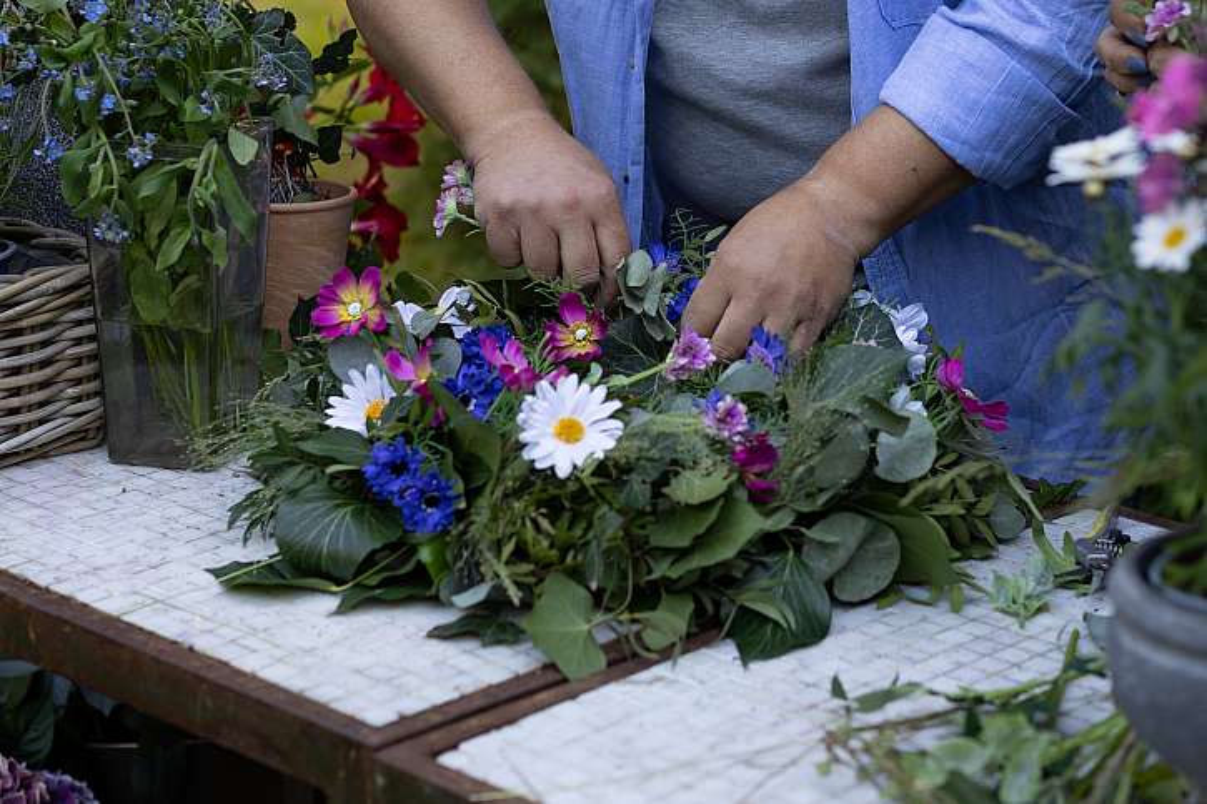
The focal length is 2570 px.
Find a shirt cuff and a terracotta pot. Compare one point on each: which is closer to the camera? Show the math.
Shirt cuff: pixel (978, 102), depth ~ 171.8 cm
Terracotta pot: pixel (305, 248), depth ~ 190.4 cm
Compare the depths: 171.8 < 190.4
Closer to the camera: shirt cuff
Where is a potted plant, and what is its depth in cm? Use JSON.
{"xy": [298, 180], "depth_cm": 197.6}
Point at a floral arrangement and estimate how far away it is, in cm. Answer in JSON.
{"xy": [613, 463], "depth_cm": 151.2}
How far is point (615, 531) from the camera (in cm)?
147.9
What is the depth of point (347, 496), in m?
1.57
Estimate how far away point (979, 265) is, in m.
1.91
